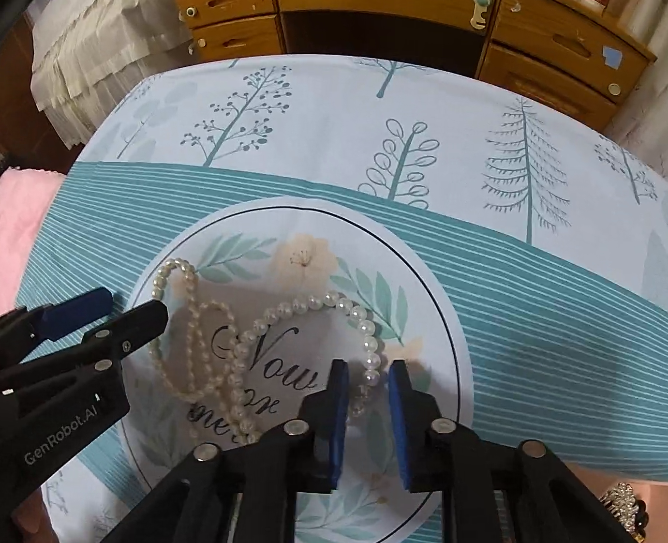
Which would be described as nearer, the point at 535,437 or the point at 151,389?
the point at 535,437

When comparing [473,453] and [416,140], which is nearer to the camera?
[473,453]

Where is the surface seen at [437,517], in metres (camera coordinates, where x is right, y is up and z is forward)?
(0.046, -0.115, 0.098)

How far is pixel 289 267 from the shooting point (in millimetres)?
151

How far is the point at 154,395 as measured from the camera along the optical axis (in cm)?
13.5

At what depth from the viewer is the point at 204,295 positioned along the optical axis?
0.497 ft

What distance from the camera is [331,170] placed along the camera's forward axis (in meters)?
0.170

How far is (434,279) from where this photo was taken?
139mm

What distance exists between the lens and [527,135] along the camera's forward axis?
0.170m

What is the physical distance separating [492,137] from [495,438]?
0.188 m

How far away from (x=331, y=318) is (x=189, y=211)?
118 millimetres

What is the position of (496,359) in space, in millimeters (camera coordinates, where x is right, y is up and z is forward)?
(77, -41, 122)

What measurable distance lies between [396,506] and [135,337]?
14.8cm

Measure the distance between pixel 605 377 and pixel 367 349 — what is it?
14.2cm

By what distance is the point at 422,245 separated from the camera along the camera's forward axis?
0.147m

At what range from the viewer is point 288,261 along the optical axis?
0.499 ft

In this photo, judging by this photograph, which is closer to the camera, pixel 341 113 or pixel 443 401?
pixel 443 401
